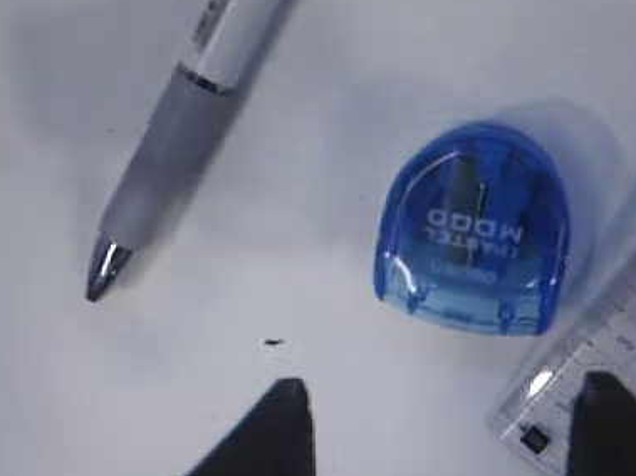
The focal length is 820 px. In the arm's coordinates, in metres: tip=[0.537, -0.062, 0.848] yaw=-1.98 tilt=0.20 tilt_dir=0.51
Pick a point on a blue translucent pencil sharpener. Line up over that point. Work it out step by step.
Blue translucent pencil sharpener: pixel (475, 225)
Going straight down, the gripper lands at: (461, 301)
Offset right in the image ≈ 0.002 m
Offset up in the image ≈ 0.015 m
Image right, in the arm's axes = (cos(yaw), sin(yaw)) = (cos(-1.98), sin(-1.98)) = (-0.398, -0.917)
Image up, in the arm's axes = (-sin(yaw), cos(yaw)) = (0.917, -0.398)
Move = offset right * image right + offset up * image up = 0.002 * (-0.398, -0.917) + 0.015 * (0.917, -0.398) = (0.013, -0.008) m
Goal = tip + move = (0.537, -0.062) + (0.013, -0.008) = (0.550, -0.070) m
Distance to move = sqrt(0.013^2 + (-0.008)^2) = 0.015 m
Lined up before the move (within 0.02 m)? 0.015 < 0.02, so yes
